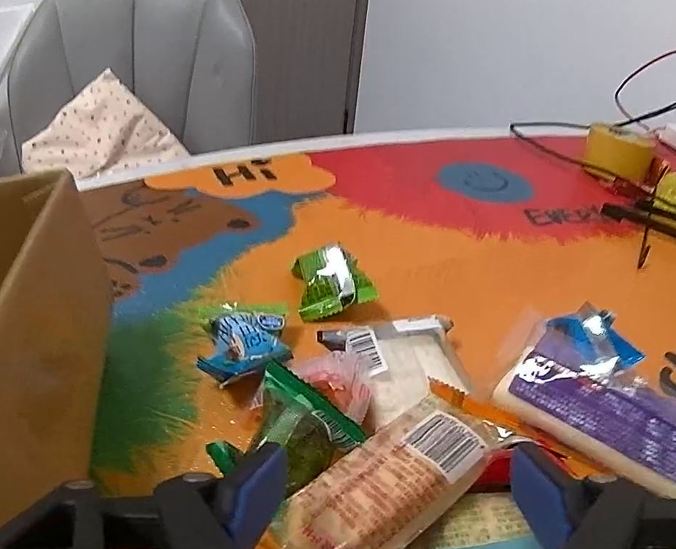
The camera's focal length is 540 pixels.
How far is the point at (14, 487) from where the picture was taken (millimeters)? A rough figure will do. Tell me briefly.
Looks like 126 mm.

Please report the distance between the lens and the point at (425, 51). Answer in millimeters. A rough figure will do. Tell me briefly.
1585 mm or so.

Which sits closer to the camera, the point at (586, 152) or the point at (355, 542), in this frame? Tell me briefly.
The point at (355, 542) is nearer the lens.

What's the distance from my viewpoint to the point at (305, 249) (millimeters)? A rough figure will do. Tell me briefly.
Roughly 375 mm.

